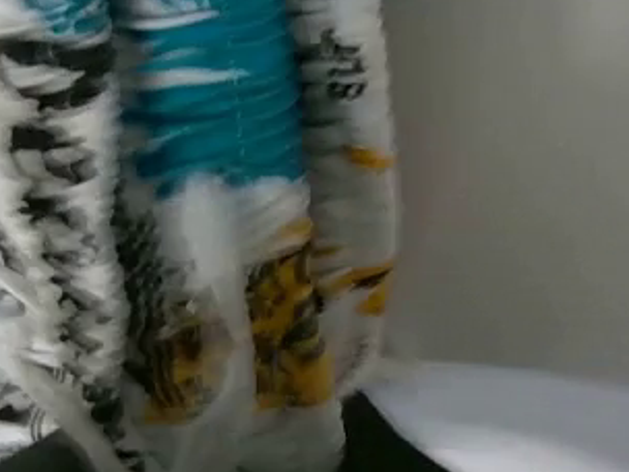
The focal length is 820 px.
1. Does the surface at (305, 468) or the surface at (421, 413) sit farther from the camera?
the surface at (421, 413)
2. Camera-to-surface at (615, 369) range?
5 in
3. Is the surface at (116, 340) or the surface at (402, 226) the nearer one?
the surface at (116, 340)
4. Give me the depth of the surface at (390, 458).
4 in
